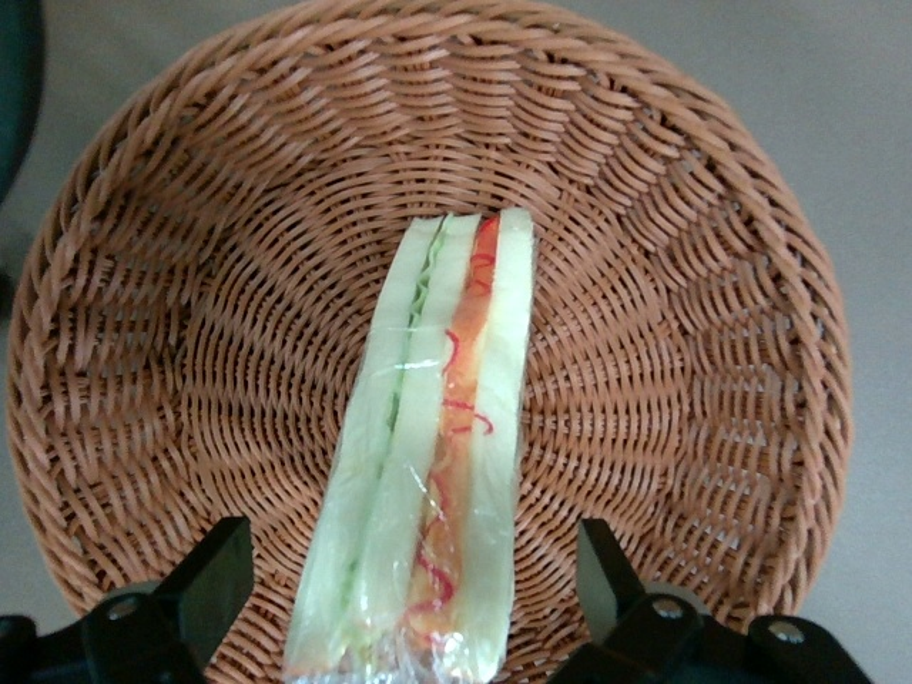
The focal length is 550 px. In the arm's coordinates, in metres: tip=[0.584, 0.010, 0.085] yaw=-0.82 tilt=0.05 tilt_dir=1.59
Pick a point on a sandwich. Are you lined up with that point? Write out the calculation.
Sandwich: pixel (435, 456)
Going straight down, the gripper lands at: (418, 526)
Offset right in the image ≈ 0.006 m
Offset up in the image ≈ 0.027 m
Image right, in the arm's axes = (cos(yaw), sin(yaw)) = (cos(-0.82), sin(-0.82)) = (0.682, -0.731)
Image up, in the arm's axes = (-sin(yaw), cos(yaw)) = (0.731, 0.682)
Move = offset right · image right + offset up · image up = 0.006 · (0.682, -0.731) + 0.027 · (0.731, 0.682) = (0.024, 0.014) m
Target = tip + move = (0.584, 0.010) + (0.024, 0.014) = (0.608, 0.024) m
Distance to move = √(0.024² + 0.014²) = 0.028 m
Lined up (within 0.02 m)? 0.028 ≥ 0.02, so no
